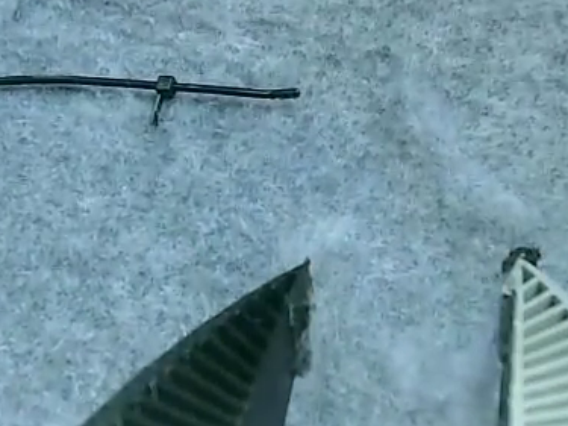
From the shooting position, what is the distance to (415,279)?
0.537 ft

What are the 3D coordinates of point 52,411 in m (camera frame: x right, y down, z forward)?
(-0.056, 0.048, 0.173)

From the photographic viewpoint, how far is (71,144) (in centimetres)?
18.0

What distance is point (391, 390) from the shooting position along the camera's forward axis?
0.162 meters

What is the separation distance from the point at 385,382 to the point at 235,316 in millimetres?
58

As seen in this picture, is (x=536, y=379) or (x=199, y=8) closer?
(x=536, y=379)

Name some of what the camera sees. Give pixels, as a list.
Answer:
- thin black cable tie (96,81)

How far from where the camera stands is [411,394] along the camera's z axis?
16.1cm

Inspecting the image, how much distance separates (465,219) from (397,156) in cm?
2.3

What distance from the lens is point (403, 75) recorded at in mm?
170

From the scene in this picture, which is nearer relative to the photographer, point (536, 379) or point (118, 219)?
point (536, 379)

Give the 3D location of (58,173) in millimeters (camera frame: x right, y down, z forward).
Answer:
(-58, -10, 180)

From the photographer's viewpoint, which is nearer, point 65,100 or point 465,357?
point 465,357

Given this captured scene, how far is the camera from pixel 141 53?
18.1cm

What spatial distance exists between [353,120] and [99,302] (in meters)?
0.078

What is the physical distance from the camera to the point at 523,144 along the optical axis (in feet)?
0.537

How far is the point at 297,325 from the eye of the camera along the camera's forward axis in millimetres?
132

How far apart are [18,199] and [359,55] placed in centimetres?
9.5
